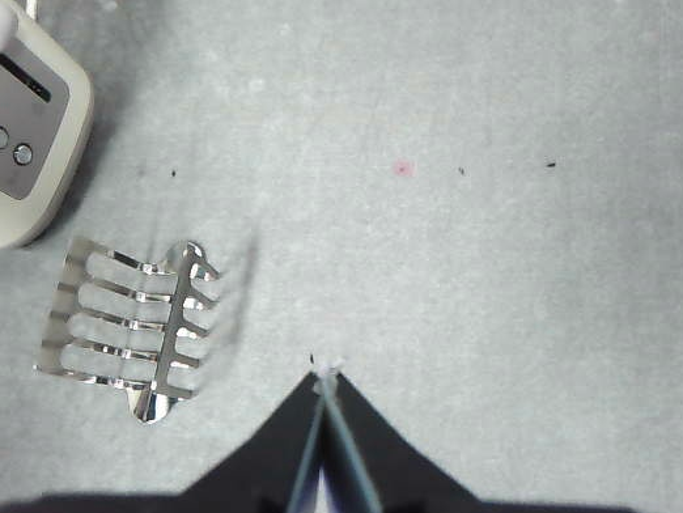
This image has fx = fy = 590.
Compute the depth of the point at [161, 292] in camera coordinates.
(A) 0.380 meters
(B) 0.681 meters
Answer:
A
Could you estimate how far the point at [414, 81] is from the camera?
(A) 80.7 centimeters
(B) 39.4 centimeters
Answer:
B
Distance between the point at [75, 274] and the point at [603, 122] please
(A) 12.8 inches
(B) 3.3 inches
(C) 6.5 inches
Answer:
A
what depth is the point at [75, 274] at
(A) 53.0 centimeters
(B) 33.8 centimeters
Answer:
B
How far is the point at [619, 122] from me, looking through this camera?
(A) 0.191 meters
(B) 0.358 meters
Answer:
B
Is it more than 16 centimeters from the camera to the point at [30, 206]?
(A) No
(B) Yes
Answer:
B
